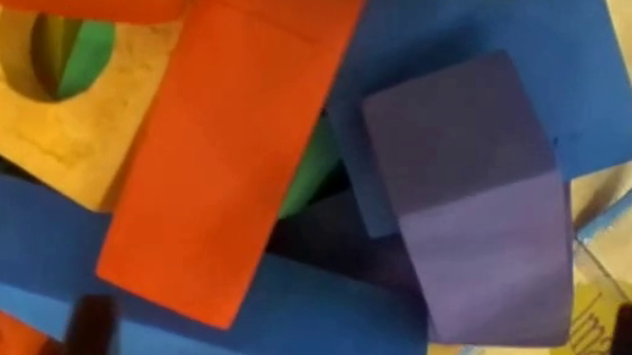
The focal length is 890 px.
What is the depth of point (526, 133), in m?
0.203
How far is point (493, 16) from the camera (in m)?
0.220
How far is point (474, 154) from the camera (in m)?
0.205
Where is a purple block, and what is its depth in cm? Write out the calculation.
Position in the image: (477, 210)
Edge pixels: (403, 243), (565, 180)
Span in pixels = √((565 - 403)² + (243 - 180)²) = 174 px
Real span ≈ 3.8 cm
Depth = focal length · real span / span in pixels = 890 · 3.8 / 174 = 19.4 cm
